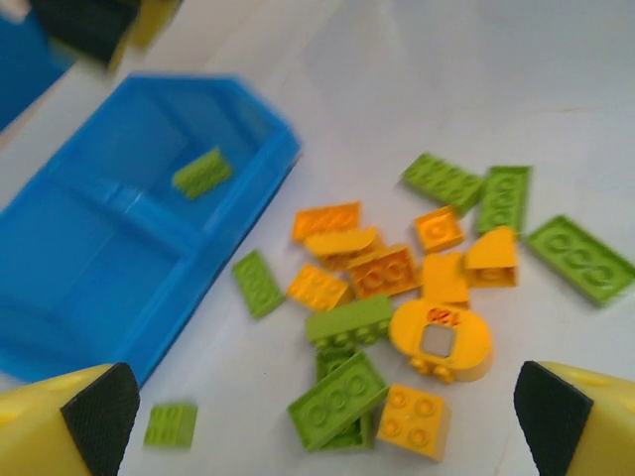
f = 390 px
Which of the small green lego at x=263, y=297 or the orange lego at x=415, y=416 has the larger y coordinate if y increases upward in the image?
the small green lego
Going from the bottom of the image toward the top, which do you get to later: the small green lego at x=263, y=297 or the orange lego at x=415, y=416?
the small green lego
Pushing it toward the image centre, which direction does the orange lego at x=415, y=416 go: right or left?
left
To pan the camera from the orange lego at x=415, y=416 toward the small green lego at x=263, y=297, which way should it not turn, left or right?
right
Suppose one were moved onto the camera's line of sight to the other, both keeping their distances. Which of the small green lego at x=263, y=297 or the orange lego at x=415, y=416 would do the blocking?
the orange lego
Which vertical edge of the frame is not the closest one to the green brick at x=578, y=257, left or right?
left
